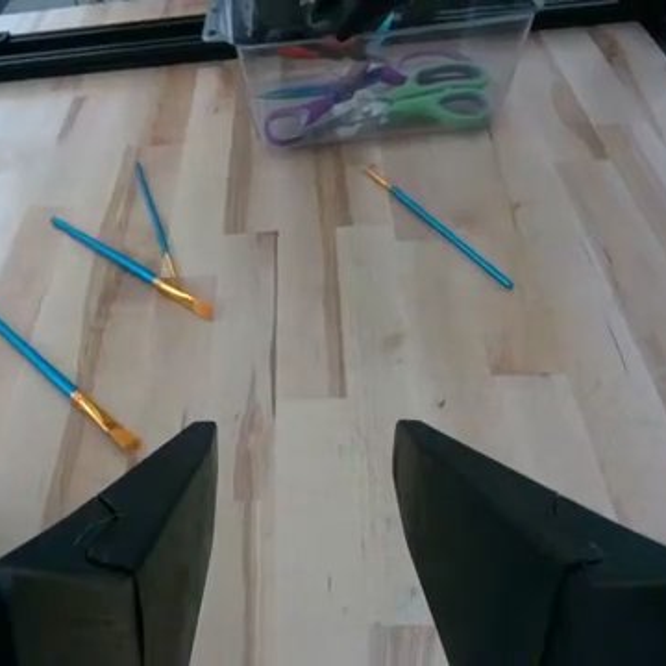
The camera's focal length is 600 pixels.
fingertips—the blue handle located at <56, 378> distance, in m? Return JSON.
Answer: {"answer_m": 0.316}
